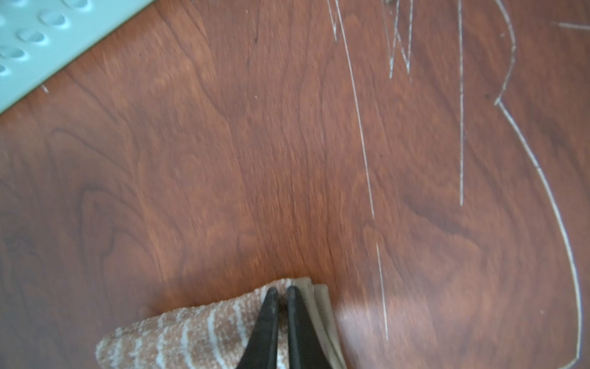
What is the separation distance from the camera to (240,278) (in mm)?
116

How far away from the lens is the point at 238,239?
0.377 ft

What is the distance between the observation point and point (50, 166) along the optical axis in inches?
5.11

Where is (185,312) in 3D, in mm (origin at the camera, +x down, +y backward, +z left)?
(68, -117, 62)

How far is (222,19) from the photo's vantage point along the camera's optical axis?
0.355 ft

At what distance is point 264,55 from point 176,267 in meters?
0.12

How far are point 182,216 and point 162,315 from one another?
55 millimetres

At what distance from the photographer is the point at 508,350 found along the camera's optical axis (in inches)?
3.97

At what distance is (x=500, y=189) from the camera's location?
0.10m

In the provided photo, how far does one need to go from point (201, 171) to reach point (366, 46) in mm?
103

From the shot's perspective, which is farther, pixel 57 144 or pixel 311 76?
pixel 57 144

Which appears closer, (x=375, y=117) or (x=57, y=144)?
(x=375, y=117)

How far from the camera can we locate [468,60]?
0.312ft

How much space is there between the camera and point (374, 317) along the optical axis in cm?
10.8

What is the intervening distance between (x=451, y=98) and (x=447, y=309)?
0.303 ft

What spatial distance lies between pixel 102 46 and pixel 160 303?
0.15m

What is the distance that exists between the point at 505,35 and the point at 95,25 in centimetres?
19.9

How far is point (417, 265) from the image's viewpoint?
0.340 ft

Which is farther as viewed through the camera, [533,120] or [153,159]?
[153,159]

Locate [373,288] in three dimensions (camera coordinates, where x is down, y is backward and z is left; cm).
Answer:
(4.8, -10.7, -3.9)

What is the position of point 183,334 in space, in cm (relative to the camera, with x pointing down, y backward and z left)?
(7.4, -11.0, 5.9)
